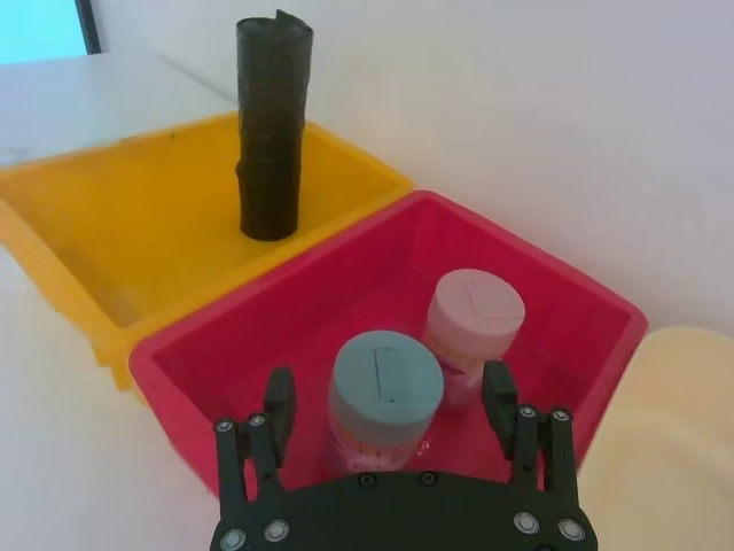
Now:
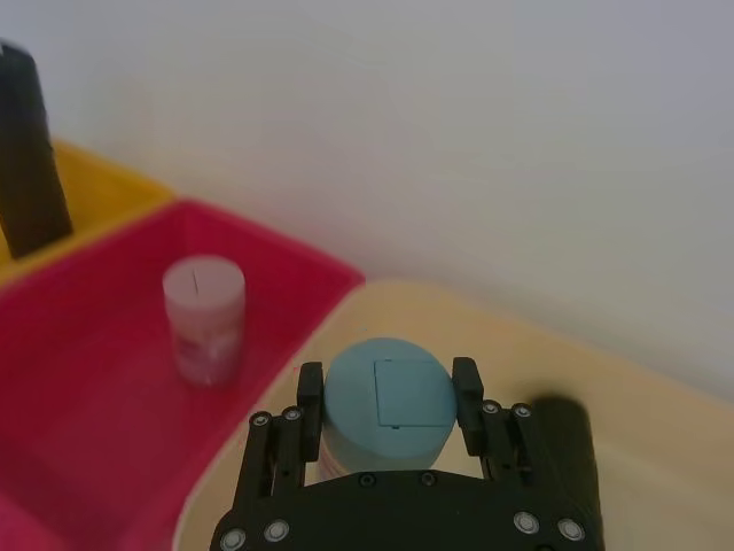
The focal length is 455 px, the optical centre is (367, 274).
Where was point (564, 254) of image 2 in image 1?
out of view
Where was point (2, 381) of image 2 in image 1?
[250, 370]
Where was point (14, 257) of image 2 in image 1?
[244, 233]
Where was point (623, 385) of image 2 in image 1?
out of view
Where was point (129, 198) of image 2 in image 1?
[359, 183]
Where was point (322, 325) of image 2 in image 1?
[620, 377]
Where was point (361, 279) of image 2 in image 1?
[641, 317]
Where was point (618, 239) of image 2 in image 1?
out of view
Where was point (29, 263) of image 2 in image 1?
[288, 251]
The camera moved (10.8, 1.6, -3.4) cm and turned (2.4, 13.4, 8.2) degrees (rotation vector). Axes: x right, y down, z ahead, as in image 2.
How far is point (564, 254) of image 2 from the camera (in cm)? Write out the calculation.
In image 1: out of view, so can't triangulate
Depth ≈ 35.3 cm
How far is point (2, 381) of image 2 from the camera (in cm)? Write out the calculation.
In image 1: (250, 370)
Lens distortion: small
With the camera's turn undone = (250, 370) rotated by (-2.4, -13.4, -8.2) degrees = (144, 425)
Parallax in x = 144 − 2 = 142 px
Pixels from centre = 144 − 367 = -223 px
Depth = (focal length × move right − pixels from centre × move ahead) ÷ parallax = (455 × 10.8 − (-223) × (-3.4)) ÷ 142 = (4914 − 758.2) ÷ 142 = 4155.8 ÷ 142 = 29.3 cm
